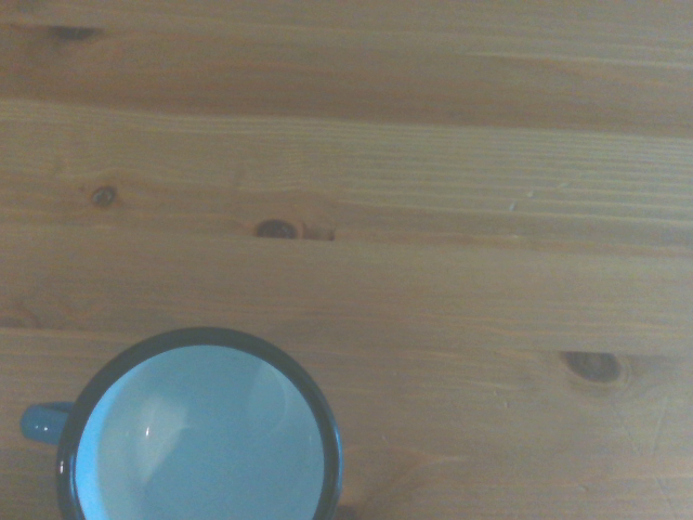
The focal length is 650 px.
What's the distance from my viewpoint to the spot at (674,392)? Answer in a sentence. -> The spot at (674,392) lies at roughly 30.0 cm from the camera.
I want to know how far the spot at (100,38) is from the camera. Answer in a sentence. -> The spot at (100,38) is at a depth of 31.2 cm.
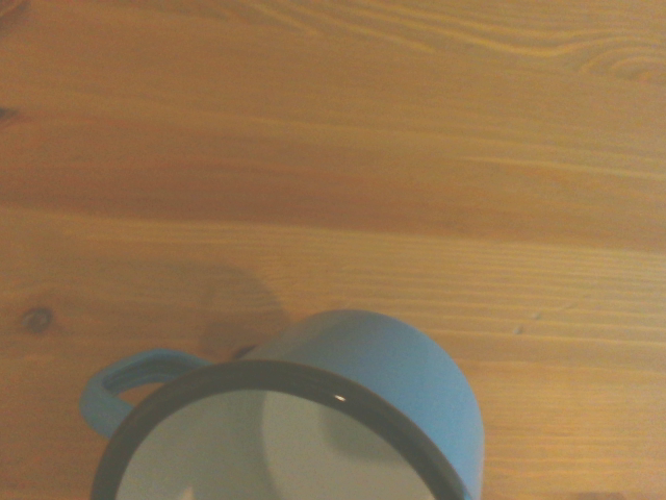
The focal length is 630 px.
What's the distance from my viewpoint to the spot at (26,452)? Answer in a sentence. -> The spot at (26,452) lies at roughly 22.5 cm from the camera.
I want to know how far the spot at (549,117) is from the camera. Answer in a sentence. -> The spot at (549,117) is at a depth of 28.4 cm.
